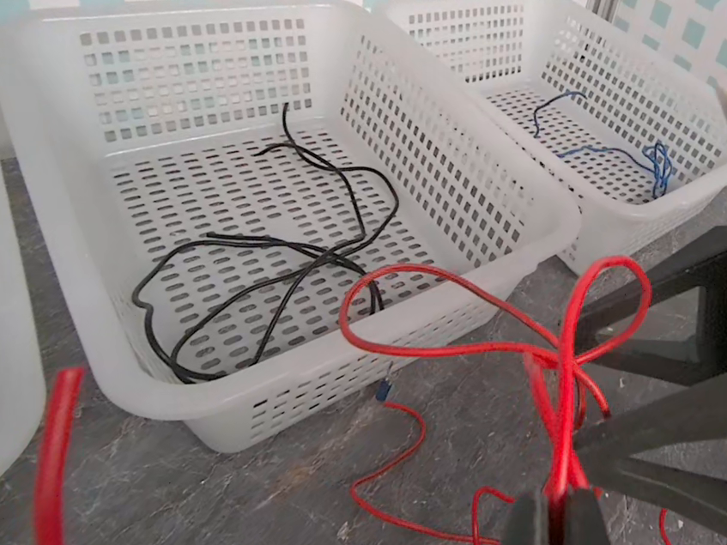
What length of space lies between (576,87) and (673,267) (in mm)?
489

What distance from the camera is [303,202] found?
501 mm

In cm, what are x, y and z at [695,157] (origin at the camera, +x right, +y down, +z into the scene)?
(33.7, -10.8, 52.0)

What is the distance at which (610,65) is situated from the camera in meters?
0.584

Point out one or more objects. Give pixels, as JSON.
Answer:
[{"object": "red cable", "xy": [571, 342]}]

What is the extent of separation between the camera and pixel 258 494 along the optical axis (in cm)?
35.1

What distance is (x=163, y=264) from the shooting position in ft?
1.462

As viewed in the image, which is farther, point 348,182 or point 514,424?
point 348,182

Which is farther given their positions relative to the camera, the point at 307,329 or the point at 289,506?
the point at 307,329

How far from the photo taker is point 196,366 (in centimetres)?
39.7

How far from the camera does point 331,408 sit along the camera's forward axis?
38.5 cm

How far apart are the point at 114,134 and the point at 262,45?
0.423 ft

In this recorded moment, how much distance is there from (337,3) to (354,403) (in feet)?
1.115

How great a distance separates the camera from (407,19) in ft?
1.867

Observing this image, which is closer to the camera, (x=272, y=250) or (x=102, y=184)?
(x=272, y=250)

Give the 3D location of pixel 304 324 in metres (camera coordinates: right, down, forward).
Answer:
(-0.033, 0.030, 0.420)

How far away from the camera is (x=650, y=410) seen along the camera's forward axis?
16.0 cm

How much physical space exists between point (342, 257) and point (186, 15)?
222 mm
